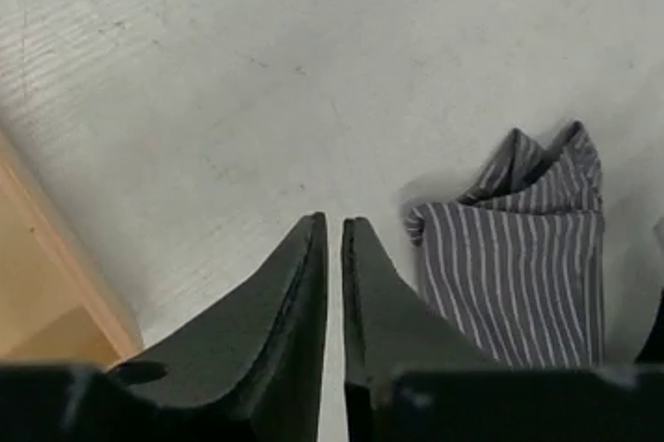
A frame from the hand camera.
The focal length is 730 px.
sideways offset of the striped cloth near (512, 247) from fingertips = 3.1 inches right
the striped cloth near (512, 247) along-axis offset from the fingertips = 4.4 inches
